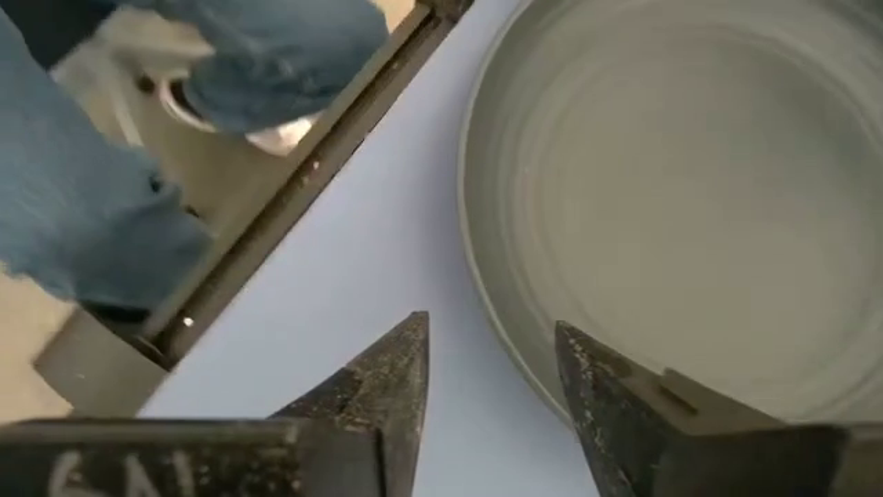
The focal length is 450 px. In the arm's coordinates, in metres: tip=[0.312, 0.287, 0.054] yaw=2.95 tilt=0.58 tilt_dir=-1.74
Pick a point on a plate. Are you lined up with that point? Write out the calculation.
Plate: pixel (672, 147)
Going straight down, the gripper lands at: (473, 334)
Offset right in the picture: about 0.079 m
Offset up in the picture: about 0.073 m
Picture right, in the arm's axes = (cos(yaw), sin(yaw)) = (cos(2.95), sin(2.95)) = (-0.982, 0.190)
Picture up, in the arm's axes = (-sin(yaw), cos(yaw)) = (-0.190, -0.982)
Move = offset right * picture right + offset up * picture up = 0.079 * (-0.982, 0.190) + 0.073 * (-0.190, -0.982) = (-0.091, -0.057) m
Goal = tip + move = (0.312, 0.287) + (-0.091, -0.057) = (0.221, 0.230) m
Distance to move = sqrt((-0.091)^2 + (-0.057)^2) = 0.107 m
Lined up (within 0.02 m)? 0.107 >= 0.02, so no
